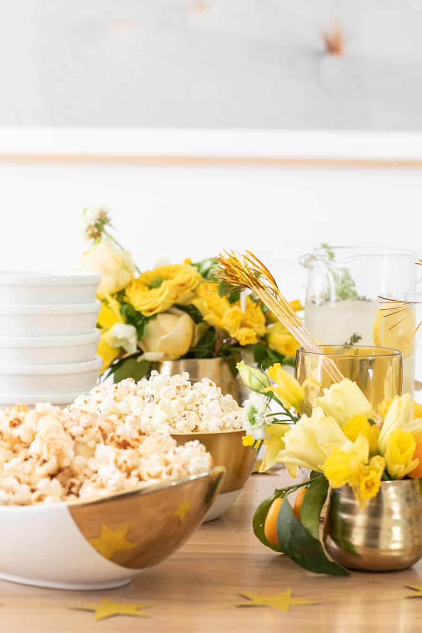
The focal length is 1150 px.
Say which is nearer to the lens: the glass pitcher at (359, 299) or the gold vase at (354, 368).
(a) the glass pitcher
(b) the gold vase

b

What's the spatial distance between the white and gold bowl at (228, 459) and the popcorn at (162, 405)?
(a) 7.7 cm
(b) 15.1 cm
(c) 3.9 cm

a

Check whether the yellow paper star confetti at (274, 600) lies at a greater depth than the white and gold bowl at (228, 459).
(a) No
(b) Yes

a

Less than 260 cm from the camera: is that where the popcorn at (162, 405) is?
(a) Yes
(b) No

a

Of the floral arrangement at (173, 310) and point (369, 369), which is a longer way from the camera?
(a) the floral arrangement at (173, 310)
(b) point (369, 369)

a

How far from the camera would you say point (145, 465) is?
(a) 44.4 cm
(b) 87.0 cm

b

